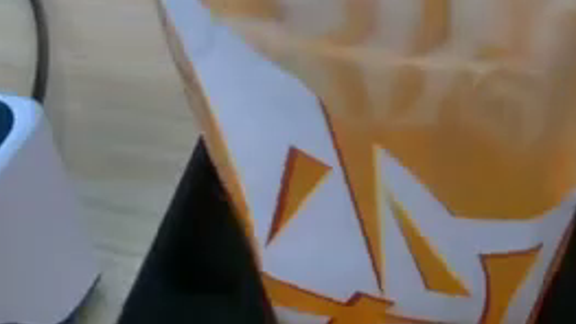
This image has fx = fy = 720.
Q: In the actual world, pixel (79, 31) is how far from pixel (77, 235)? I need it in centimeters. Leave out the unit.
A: 16.1
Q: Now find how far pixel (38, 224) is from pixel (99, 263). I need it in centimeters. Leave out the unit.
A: 3.7
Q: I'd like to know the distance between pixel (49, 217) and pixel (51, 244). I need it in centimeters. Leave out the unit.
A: 0.8
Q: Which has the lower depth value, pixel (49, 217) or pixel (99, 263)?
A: pixel (49, 217)
